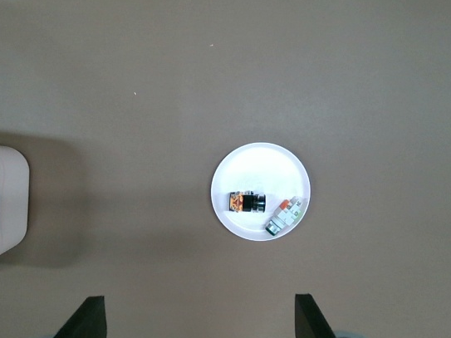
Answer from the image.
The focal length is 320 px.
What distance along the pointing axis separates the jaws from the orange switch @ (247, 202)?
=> 43 cm
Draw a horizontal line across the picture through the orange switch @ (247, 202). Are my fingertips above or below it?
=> below
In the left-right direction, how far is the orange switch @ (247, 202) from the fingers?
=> right by 6 cm
